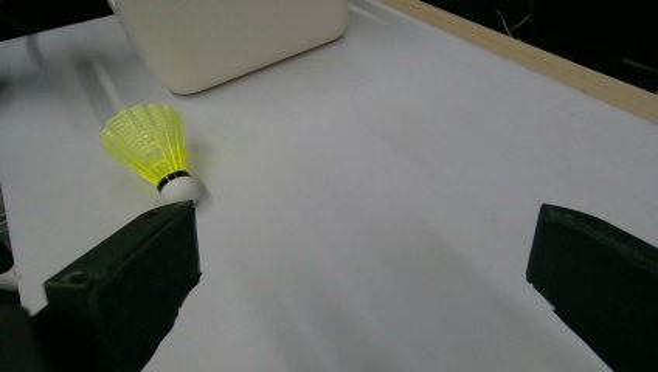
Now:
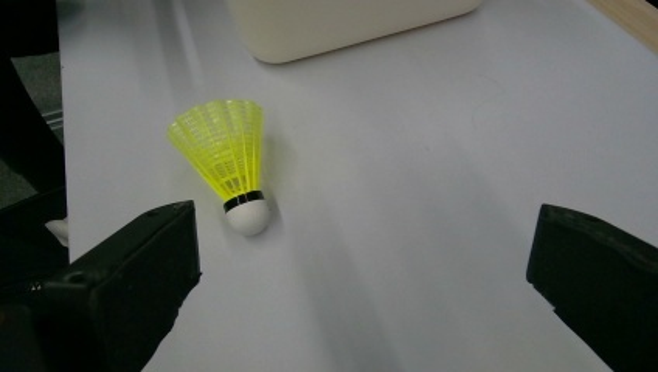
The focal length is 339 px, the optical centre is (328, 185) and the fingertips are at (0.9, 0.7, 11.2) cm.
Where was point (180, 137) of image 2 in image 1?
[111, 139]
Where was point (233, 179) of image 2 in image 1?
[162, 163]
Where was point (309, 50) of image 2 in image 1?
[216, 78]
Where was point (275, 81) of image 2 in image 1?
[191, 106]
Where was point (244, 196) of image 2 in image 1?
[173, 175]
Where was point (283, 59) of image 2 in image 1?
[196, 89]
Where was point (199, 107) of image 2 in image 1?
[125, 111]
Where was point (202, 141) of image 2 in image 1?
[131, 137]
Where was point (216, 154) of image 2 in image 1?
[144, 145]
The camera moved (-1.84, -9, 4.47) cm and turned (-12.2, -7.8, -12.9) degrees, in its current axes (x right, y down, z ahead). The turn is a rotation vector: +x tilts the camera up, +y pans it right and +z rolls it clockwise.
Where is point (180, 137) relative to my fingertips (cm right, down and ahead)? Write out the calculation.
In image 1: (111, 139)
Lens distortion: small
Without the rotation = (111, 139) rotated by (12.2, 7.8, 12.9) degrees = (182, 26)
Disparity in y = 26 - 137 = -111 px
Pixels from centre = 26 - 185 = -159 px
Depth = (focal length * move down - pixels from centre * move ahead) / disparity = (339 * (-9) - (-159) * 4.47) / (-111) = (-3051 - (-710.73)) / (-111) = -2340.27 / (-111) = 21.1 cm
Right of the camera = (x - centre x) * depth / focal length = (180 - 328) * 21.1 / 339 = -9.2 cm
Down from the camera = (y - centre y) * depth / focal length = (137 - 185) * 21.1 / 339 = -3.0 cm
Offset = (right, down, depth) - fingertips = (-9.2, -3.0, 21.1) - (0.9, 0.7, 11.2) = (-10.1, -3.7, 9.9) cm
If I closed now, would that point be between the fingertips? no
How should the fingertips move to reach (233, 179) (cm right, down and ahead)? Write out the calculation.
In image 1: (162, 163)
Lens distortion: small
Without the rotation = (162, 163) rotated by (12.2, 7.8, 12.9) degrees = (226, 60)
Disparity in y = 60 - 179 = -119 px
Pixels from centre = 60 - 185 = -125 px
Depth = (focal length * move down - pixels from centre * move ahead) / disparity = (339 * (-9) - (-125) * 4.47) / (-119) = (-3051 - (-558.75)) / (-119) = -2492.25 / (-119) = 20.9 cm
Right of the camera = (x - centre x) * depth / focal length = (233 - 328) * 20.9 / 339 = -5.9 cm
Down from the camera = (y - centre y) * depth / focal length = (179 - 185) * 20.9 / 339 = -0.4 cm
Offset = (right, down, depth) - fingertips = (-5.9, -0.4, 20.9) - (0.9, 0.7, 11.2) = (-6.8, -1.1, 9.7) cm
If I closed now, would that point be between the fingertips? no
